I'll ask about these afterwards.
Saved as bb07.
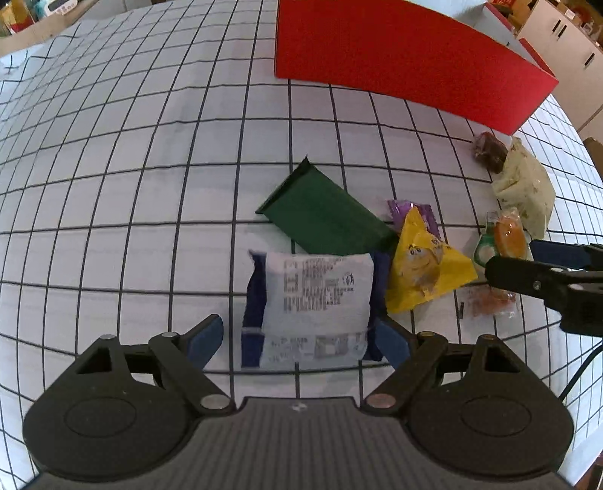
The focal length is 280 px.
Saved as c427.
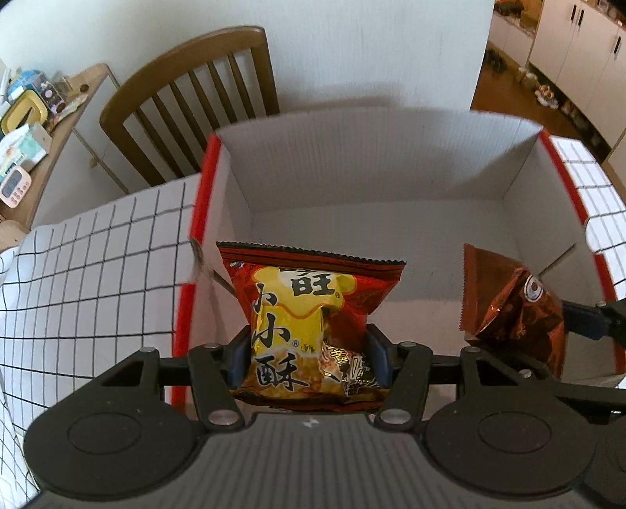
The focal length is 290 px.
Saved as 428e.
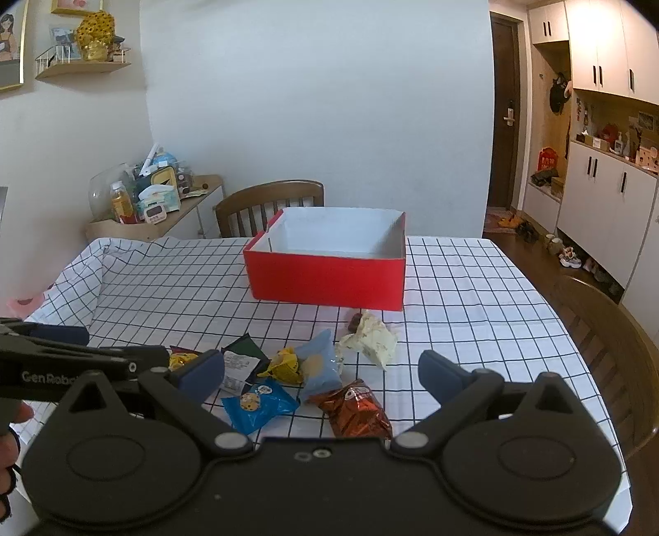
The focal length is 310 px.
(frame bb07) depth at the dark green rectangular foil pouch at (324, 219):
0.174m
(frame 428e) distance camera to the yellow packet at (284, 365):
0.390m
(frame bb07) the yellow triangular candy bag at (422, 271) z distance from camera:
0.151m
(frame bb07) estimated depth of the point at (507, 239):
0.160m
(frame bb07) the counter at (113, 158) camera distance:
0.189m
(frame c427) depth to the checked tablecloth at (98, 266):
0.293m
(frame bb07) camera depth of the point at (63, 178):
0.179m
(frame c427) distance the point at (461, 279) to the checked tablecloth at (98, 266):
0.402m
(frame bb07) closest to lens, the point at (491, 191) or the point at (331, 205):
the point at (331, 205)
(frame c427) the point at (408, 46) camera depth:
0.742m
